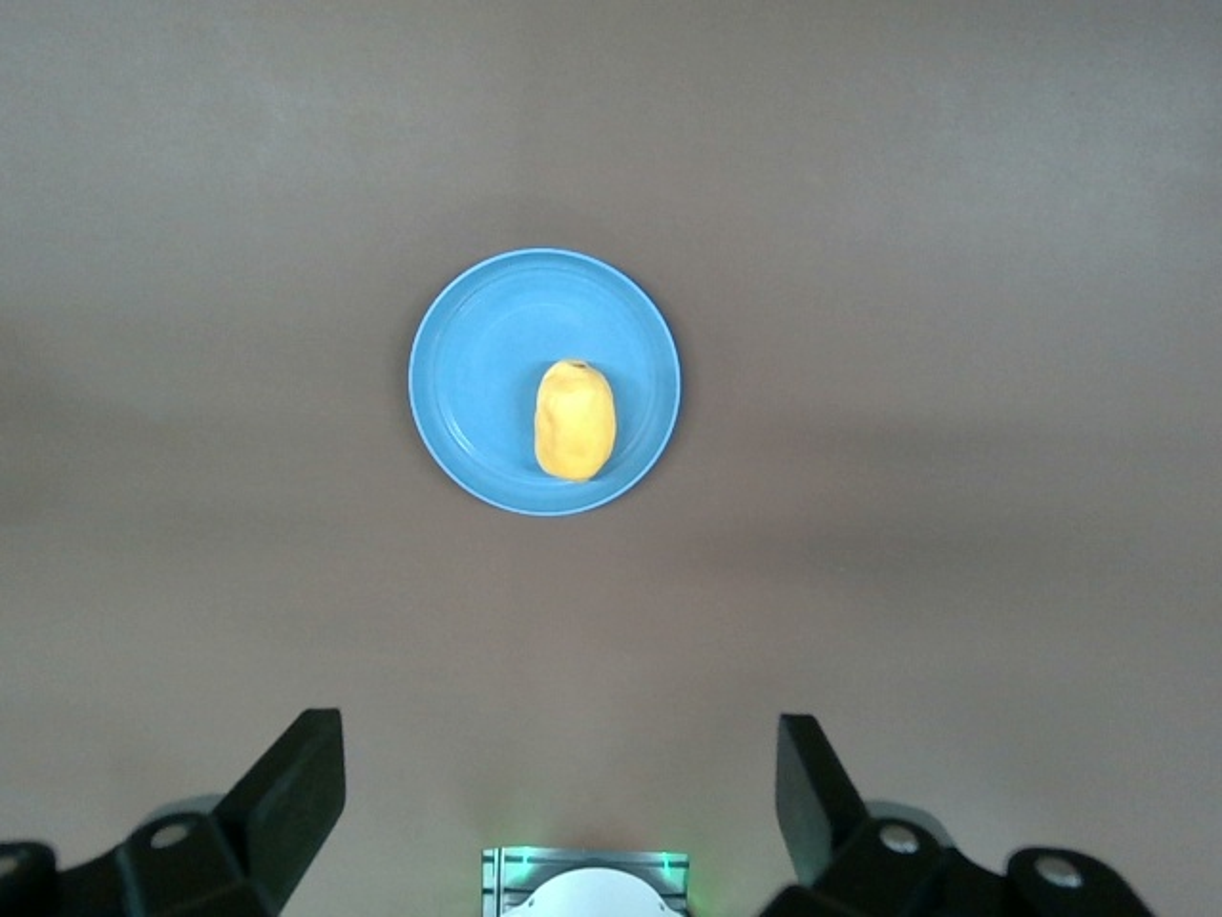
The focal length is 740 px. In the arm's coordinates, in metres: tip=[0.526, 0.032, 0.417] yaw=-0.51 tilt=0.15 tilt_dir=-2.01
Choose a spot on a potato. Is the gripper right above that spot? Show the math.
Potato: pixel (575, 405)
Going straight down, the gripper lands at: (588, 410)
Gap right in the picture ≈ -0.008 m
Gap up in the picture ≈ 0.005 m
Picture right, in the arm's axes = (cos(yaw), sin(yaw)) = (cos(-0.51), sin(-0.51)) = (0.873, -0.488)
Picture up, in the arm's axes = (-sin(yaw), cos(yaw)) = (0.488, 0.873)
Move = gap right × picture right + gap up × picture up = -0.008 × (0.873, -0.488) + 0.005 × (0.488, 0.873) = (-0.005, 0.008) m
Goal = tip + move = (0.526, 0.032) + (-0.005, 0.008) = (0.521, 0.040) m
Length of the move = √((-0.005)² + 0.008²) = 0.009 m
Lined up (within 0.02 m)? 0.009 < 0.02, so yes
